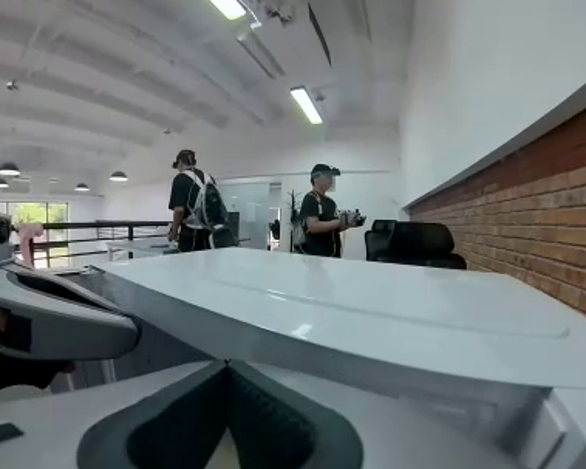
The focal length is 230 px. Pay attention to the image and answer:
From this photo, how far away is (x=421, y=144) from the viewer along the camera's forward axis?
2.535m

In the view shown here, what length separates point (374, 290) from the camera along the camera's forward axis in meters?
0.185

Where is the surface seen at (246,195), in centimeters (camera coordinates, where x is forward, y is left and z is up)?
(495.0, 98.0, 84.8)

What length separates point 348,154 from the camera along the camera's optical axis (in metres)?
4.372

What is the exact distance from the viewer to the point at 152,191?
4.141 metres

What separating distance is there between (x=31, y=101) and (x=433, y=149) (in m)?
5.763

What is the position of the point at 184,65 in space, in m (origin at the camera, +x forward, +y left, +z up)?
(2.664, 1.385, 2.444)

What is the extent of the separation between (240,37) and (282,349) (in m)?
2.592

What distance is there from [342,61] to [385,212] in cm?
255.3

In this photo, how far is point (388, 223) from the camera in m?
3.133

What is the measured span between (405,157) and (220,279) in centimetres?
401.1

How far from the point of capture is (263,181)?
4832 millimetres

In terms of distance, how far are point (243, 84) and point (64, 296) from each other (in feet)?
14.377

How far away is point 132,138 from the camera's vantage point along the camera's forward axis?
4.047 meters

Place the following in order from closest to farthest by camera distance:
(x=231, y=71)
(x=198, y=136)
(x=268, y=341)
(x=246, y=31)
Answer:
(x=268, y=341), (x=246, y=31), (x=231, y=71), (x=198, y=136)

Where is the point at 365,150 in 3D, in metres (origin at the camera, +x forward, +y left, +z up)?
(4.295, -1.375, 1.524)

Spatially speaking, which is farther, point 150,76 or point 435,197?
point 150,76

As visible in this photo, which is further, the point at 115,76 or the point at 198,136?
the point at 198,136

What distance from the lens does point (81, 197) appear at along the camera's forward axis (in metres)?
3.724

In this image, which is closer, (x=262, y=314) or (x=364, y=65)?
(x=262, y=314)

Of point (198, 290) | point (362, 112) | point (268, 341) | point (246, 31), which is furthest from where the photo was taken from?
point (362, 112)

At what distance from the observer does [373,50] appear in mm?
2437

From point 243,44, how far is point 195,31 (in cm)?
93.0
